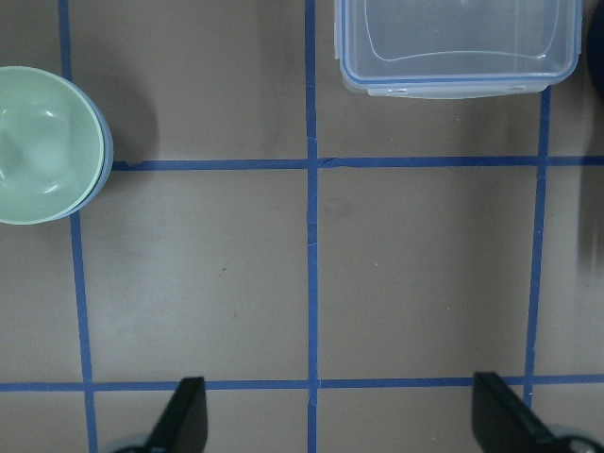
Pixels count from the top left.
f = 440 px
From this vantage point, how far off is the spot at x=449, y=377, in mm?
479 millimetres
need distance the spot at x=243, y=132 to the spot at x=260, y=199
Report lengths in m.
0.07 metres
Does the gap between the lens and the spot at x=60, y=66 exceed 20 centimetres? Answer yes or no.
yes
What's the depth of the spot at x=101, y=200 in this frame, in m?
0.46 metres
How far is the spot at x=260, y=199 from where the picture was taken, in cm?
46 centimetres
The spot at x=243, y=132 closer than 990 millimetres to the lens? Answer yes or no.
yes
